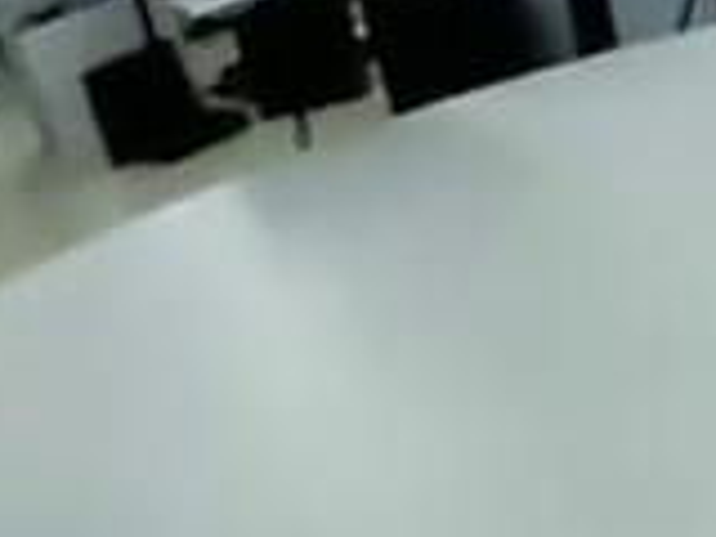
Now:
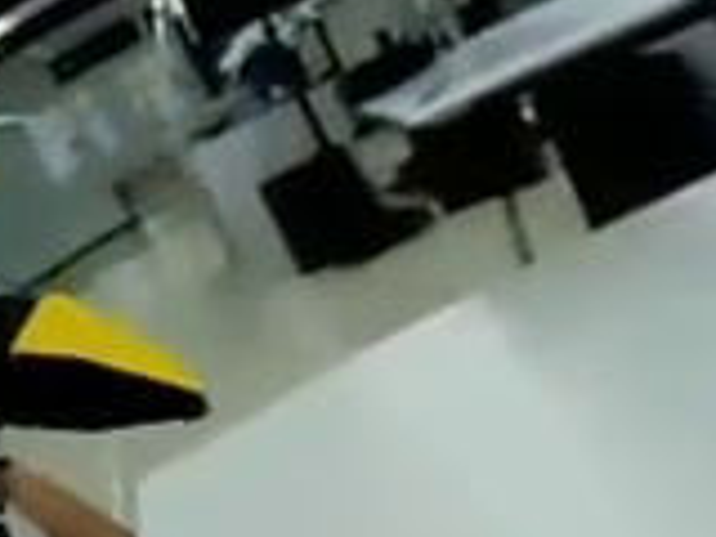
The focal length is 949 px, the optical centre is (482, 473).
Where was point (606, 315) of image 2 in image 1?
[347, 205]
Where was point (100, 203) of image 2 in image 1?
out of view
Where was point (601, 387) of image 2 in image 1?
[324, 266]
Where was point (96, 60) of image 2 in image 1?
out of view
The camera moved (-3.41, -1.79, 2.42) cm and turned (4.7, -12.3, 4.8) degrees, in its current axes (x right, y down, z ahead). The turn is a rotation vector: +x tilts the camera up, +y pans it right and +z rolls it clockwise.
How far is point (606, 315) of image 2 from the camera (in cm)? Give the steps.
Same point in image 1: (347, 205)
Lens distortion: too large to triangulate
Depth by eye ≈ 42.3 cm
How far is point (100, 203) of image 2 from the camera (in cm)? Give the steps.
Same point in image 1: out of view, so can't triangulate
Depth by eye ≈ 426.7 cm
